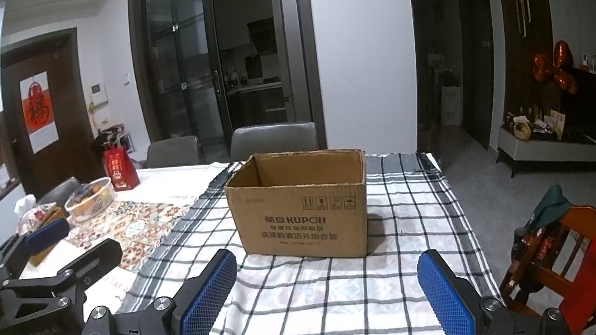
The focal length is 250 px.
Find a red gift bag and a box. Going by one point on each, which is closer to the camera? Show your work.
Red gift bag: pixel (119, 168), depth ≈ 78.6 cm
Box: pixel (292, 203), depth ≈ 38.8 cm
Compare the depths: 38.8 < 78.6
Answer: box
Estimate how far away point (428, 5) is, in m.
2.754
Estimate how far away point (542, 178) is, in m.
1.798
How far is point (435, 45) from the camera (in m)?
3.032
